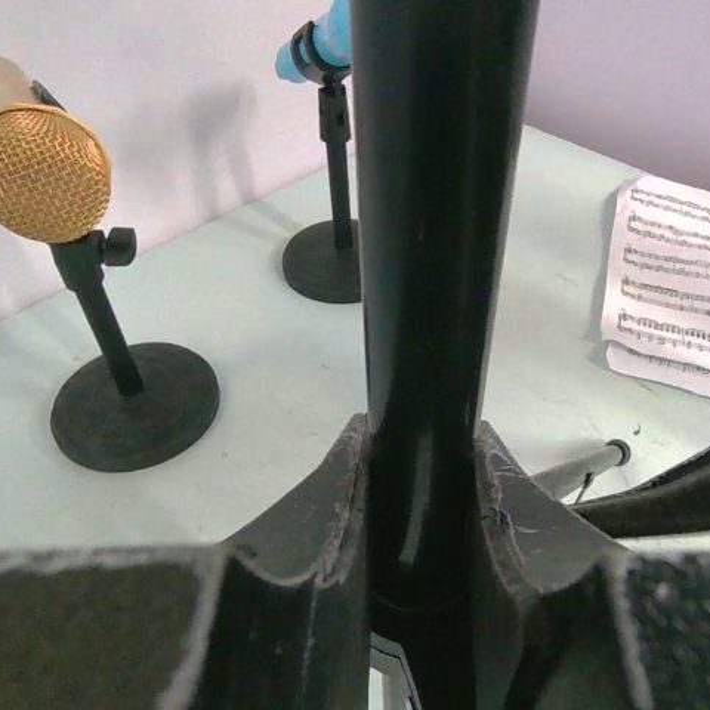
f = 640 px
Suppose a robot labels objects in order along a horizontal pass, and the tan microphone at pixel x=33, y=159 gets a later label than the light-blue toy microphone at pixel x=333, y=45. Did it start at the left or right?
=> Right
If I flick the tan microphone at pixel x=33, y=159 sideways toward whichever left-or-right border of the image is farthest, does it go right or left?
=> Right
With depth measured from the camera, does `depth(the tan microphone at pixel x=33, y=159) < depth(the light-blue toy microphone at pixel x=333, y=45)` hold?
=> Yes
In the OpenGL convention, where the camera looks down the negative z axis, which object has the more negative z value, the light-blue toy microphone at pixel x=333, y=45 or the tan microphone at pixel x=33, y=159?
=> The light-blue toy microphone
